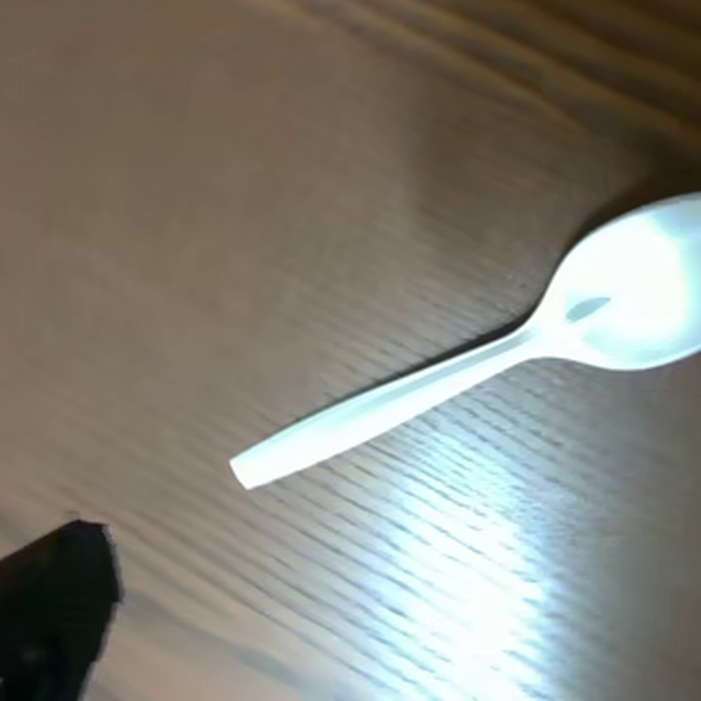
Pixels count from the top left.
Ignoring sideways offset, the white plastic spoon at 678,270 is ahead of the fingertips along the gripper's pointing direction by 8.8 cm.
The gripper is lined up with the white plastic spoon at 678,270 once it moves 6.6 cm right and 0.7 cm up.
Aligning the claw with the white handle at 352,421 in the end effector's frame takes 1.6 cm left and 4.7 cm down.
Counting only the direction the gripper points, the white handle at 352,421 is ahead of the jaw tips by 10.1 cm.
